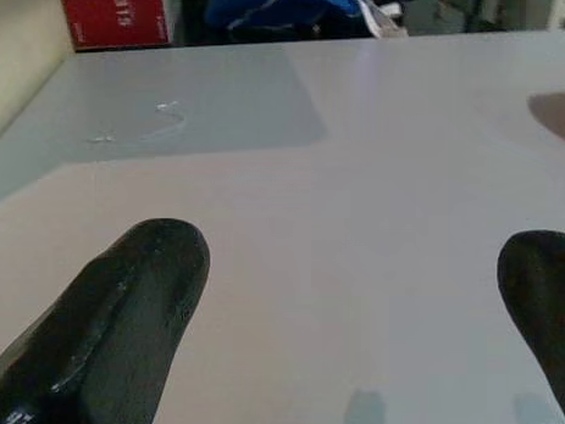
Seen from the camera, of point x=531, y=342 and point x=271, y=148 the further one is point x=271, y=148.
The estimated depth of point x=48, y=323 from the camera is 6.7 cm.
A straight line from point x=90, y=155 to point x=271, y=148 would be 15.9 cm long.
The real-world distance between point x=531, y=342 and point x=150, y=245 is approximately 7.3 cm.
